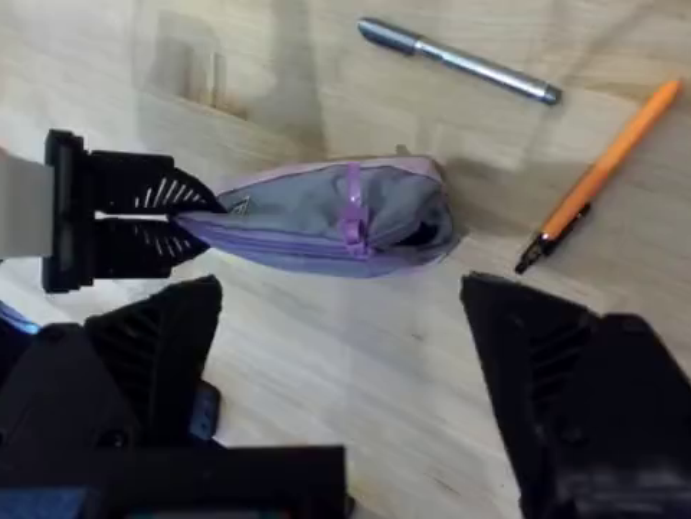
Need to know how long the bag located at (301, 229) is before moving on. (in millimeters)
186 mm

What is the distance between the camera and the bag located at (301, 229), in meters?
0.333 m

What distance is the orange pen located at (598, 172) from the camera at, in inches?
12.6 in

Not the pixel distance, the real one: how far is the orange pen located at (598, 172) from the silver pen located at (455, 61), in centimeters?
11.3 cm

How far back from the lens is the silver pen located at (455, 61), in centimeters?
34.2 cm

